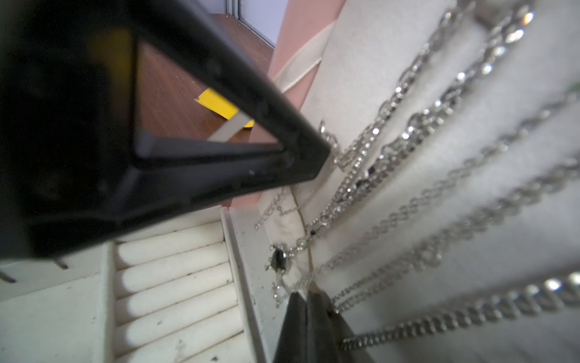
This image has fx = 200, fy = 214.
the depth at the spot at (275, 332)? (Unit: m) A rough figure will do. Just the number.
0.11

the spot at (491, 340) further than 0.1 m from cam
nope

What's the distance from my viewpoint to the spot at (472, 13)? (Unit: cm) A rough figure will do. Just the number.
5

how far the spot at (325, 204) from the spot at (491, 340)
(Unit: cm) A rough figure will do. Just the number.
6

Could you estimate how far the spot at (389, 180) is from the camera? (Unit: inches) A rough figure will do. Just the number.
3

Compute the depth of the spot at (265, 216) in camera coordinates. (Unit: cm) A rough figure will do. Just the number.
13

